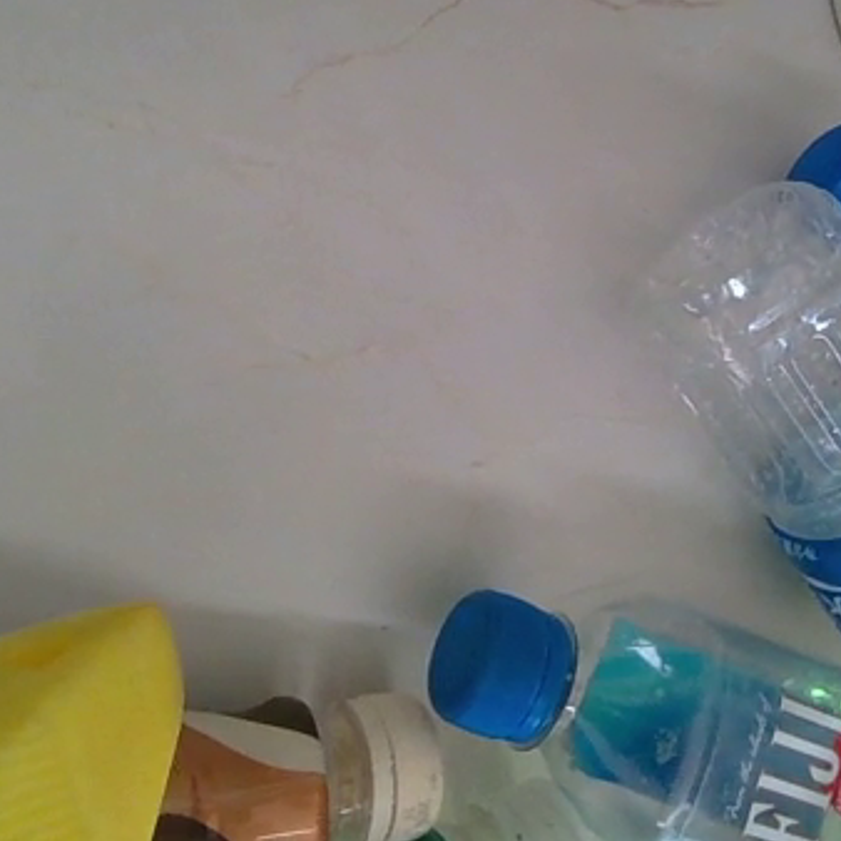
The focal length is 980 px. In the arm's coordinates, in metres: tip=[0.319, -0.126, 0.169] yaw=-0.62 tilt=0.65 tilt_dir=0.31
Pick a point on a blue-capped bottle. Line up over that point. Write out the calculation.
Blue-capped bottle: at (692, 752)
Where the gripper would land: (266, 472)
Error right in the image ~ 0.086 m
Error up in the image ~ -0.062 m
Image right, in the arm's axes = (cos(yaw), sin(yaw)) = (cos(-0.62), sin(-0.62)) = (0.814, -0.581)
Image up, in the arm's axes = (-sin(yaw), cos(yaw)) = (0.581, 0.814)
Move = error right * image right + error up * image up = 0.086 * (0.814, -0.581) + (-0.062) * (0.581, 0.814) = (0.034, -0.100) m
New position = tip + move = (0.319, -0.126) + (0.034, -0.100) = (0.353, -0.226) m
Distance to move = sqrt(0.034**2 + (-0.100)**2) = 0.106 m
Lined up to begin with (within 0.02 m)? 0.106 >= 0.02, so no
